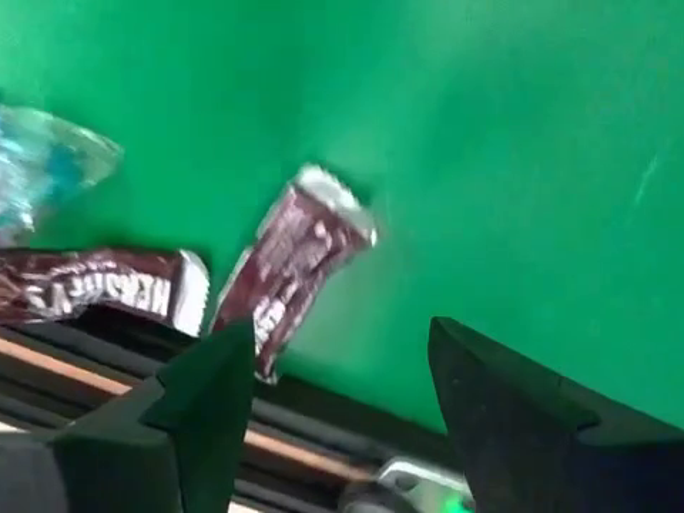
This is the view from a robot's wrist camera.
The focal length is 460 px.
What's the depth to the spot at pixel column 361, row 260, in m? No need to be exact.
Answer:
0.16
Depth estimate for the spot at pixel column 577, row 272, please. (Unit: m) No need to be exact.
Answer:
0.16
Compute the depth of the spot at pixel column 299, row 366 in camera coordinates. (Unit: m) No need to be exact.
Answer:
0.18
